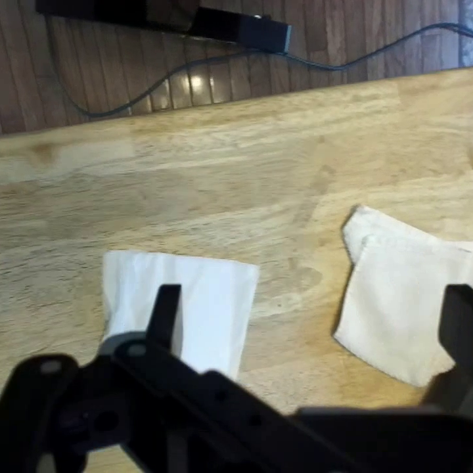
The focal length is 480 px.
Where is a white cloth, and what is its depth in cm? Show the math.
Pixel: (407, 263)
Edges: (398, 379), (434, 237)
Size in pixels = sqrt((434 - 398)^2 + (379 - 237)^2) = 146 px
Real size: about 17.3 cm
Distance = focal length * real size / size in pixels = 480 * 17.3 / 146 = 56.9 cm
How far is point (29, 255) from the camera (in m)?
0.495
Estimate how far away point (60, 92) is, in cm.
129.7
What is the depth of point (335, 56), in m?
1.382
